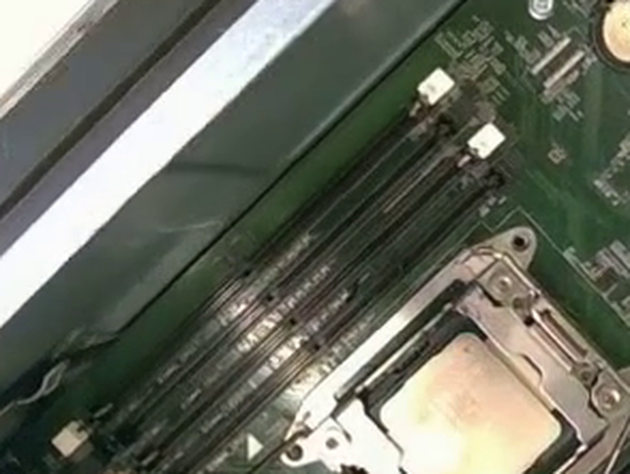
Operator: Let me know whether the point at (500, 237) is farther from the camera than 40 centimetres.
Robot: No.
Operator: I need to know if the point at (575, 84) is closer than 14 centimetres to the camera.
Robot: No.
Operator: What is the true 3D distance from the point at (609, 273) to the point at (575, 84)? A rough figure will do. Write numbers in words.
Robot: Six centimetres.
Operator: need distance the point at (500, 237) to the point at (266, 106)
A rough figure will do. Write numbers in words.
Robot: Ten centimetres.
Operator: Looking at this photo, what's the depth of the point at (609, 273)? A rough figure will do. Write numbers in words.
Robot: Twenty-five centimetres.
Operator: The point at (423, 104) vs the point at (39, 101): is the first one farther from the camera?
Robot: Yes.
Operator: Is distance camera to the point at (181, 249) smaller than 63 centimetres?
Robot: Yes.
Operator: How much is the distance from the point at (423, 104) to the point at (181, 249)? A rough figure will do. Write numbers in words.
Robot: Nine centimetres.
